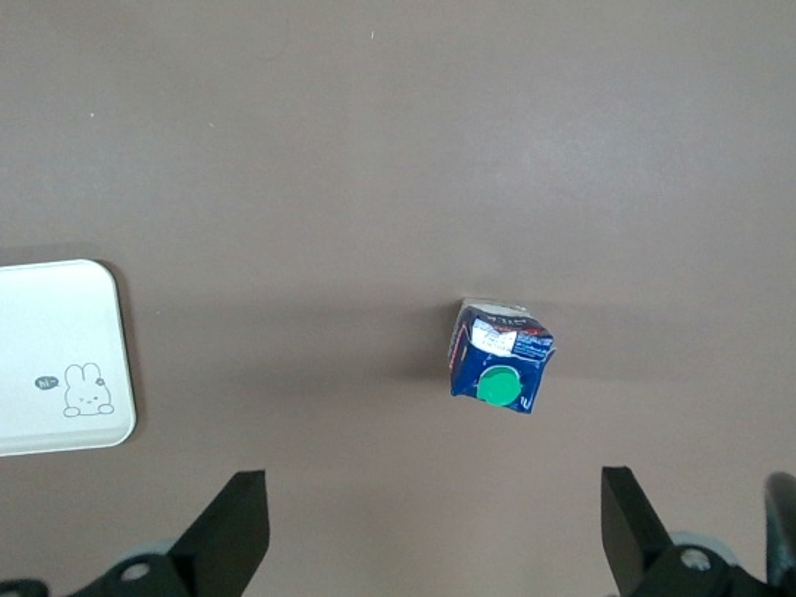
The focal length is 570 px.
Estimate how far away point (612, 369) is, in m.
0.647
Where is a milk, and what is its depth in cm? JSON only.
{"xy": [501, 356], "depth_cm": 44.2}
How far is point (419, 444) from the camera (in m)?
0.661
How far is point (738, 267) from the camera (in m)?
0.632
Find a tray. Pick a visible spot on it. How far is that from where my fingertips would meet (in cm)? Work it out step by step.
Where the fingertips would meet: at (434, 477), depth ≈ 16.4 cm
Tray: at (59, 359), depth ≈ 65.3 cm
Forward = object depth - fingertip depth = 65.3 - 16.4 = 48.9 cm
Right of the fingertips ≈ -47.0 cm
Down from the fingertips ≈ 4.2 cm
Distance = sqrt(forward^2 + right^2 + down^2) = sqrt(48.9^2 + (-47.0)^2 + 4.2^2) = 68.0 cm
